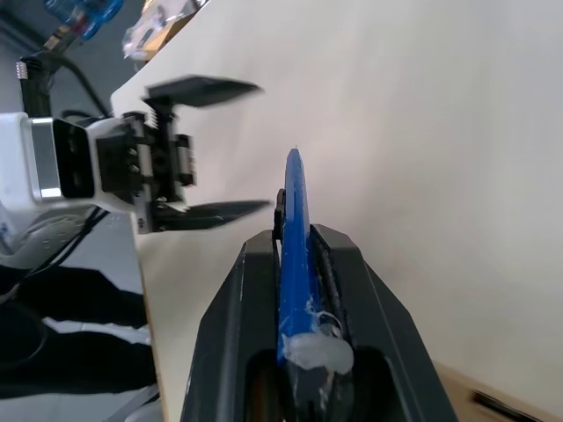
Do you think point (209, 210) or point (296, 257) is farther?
point (209, 210)

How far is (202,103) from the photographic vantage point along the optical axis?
0.212m

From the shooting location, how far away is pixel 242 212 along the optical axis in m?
0.213

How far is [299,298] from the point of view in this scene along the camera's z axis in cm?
6.3

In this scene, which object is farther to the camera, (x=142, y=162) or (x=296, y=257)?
(x=142, y=162)

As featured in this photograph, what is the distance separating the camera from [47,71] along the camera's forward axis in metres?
0.181

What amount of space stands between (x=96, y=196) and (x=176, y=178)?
0.151ft

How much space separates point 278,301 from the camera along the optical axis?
0.065 m

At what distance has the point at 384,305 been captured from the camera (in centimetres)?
6.5

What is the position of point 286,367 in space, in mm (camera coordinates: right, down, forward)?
(2, 26, 57)

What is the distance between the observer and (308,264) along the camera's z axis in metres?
0.073

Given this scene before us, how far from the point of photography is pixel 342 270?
69mm

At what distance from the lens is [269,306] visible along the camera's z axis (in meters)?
0.063

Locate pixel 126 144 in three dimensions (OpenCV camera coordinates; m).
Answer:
(-0.083, -0.036, 0.191)

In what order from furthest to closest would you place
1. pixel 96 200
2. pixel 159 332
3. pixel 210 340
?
pixel 159 332 > pixel 96 200 > pixel 210 340

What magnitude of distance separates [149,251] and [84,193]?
0.159 meters

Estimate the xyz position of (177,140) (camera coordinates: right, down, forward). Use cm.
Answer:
(-6.0, -4.3, 21.2)

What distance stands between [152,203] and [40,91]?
0.077 m

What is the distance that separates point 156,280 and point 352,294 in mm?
272

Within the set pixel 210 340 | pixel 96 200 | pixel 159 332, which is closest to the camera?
pixel 210 340

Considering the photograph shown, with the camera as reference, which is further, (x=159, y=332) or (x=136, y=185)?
(x=159, y=332)

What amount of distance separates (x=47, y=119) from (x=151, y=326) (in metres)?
0.187
